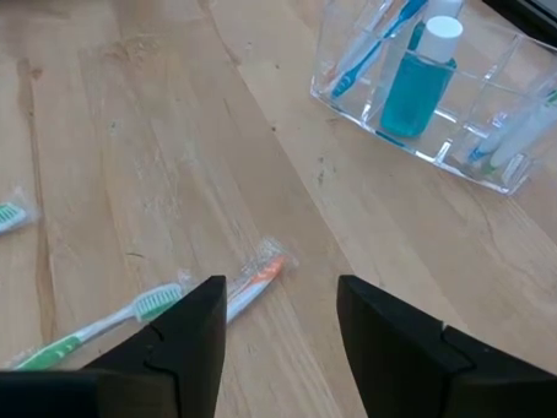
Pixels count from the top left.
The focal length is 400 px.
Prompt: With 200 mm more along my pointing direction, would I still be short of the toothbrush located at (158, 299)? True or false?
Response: false

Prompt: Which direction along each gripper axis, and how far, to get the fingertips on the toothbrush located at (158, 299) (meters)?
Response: 0.061 m left; 0.070 m down; 0.109 m forward

